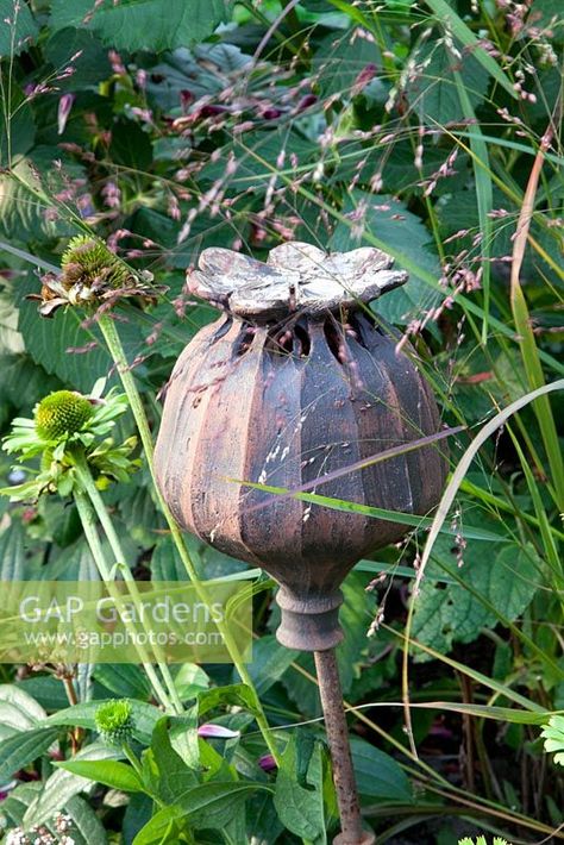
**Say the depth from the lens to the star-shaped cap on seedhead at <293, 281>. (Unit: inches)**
32.3 in

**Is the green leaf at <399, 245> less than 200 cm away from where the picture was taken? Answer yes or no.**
Yes

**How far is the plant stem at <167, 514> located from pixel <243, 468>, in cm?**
10.2 cm

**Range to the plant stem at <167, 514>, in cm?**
87.7 cm

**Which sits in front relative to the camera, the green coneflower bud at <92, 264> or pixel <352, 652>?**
The green coneflower bud at <92, 264>

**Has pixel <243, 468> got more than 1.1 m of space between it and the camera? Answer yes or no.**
No

